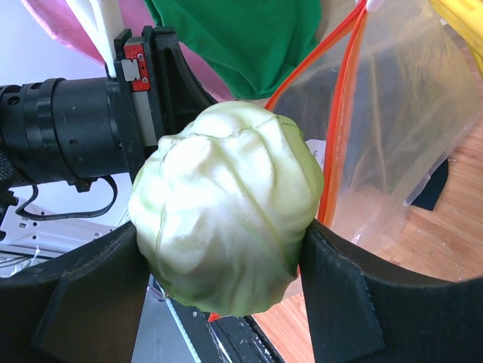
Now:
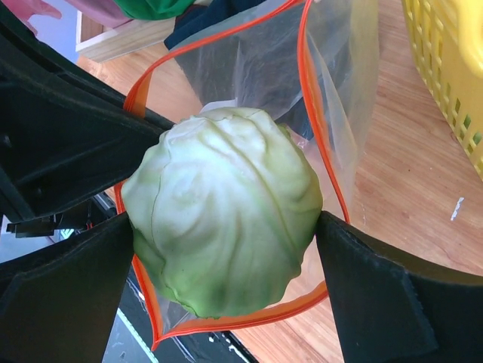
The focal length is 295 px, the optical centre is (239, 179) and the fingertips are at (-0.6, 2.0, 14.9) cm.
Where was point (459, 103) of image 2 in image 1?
out of view
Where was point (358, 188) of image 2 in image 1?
[450, 247]
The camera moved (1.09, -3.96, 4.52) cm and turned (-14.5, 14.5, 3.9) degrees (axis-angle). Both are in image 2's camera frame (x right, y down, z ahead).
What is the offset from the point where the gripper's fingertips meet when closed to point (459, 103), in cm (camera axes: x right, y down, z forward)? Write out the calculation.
In image 1: out of view, so can't triangulate
Depth by eye ≈ 23.0 cm
Right of the camera ≈ 17.4 cm
Down from the camera ≈ -6.1 cm
Offset = (right, down, depth) - fingertips = (17.4, -6.1, 23.0) - (-0.6, 2.0, 14.9) = (18.0, -8.1, 8.1) cm
Would the fingertips close on that exact spot? no
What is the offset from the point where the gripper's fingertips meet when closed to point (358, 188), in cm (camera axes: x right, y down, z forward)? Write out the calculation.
In image 1: (450, 247)
Lens distortion: small
Without the rotation = (450, 247) rotated by (14.5, -14.5, -3.9) degrees = (351, 157)
Parallax in y = 157 - 188 = -31 px
Pixels from centre = 157 - 179 = -22 px
Depth = (focal length * move down - pixels from centre * move ahead) / parallax = (295 * (-3.96) - (-22) * 4.52) / (-31) = (-1168.2 - (-99.44)) / (-31) = -1068.76 / (-31) = 34.5 cm
Right of the camera ≈ 14.1 cm
Down from the camera ≈ 1.1 cm
Offset = (right, down, depth) - fingertips = (14.1, 1.1, 34.5) - (-0.6, 2.0, 14.9) = (14.7, -0.9, 19.6) cm
Would the fingertips close on that exact spot? no
